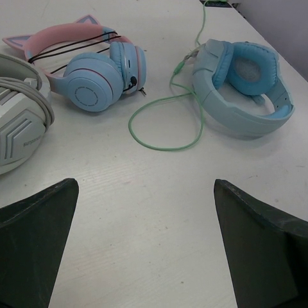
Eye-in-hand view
Question: In the direction the fingers point, how far is the headphones seen at <235, 122> ahead of the jaws (inches)?
Answer: Around 8.6 inches forward.

Question: Side offset from my fingertips to the headphones seen at <235, 122> (inches)?
Answer: Close to 5.4 inches to the right.

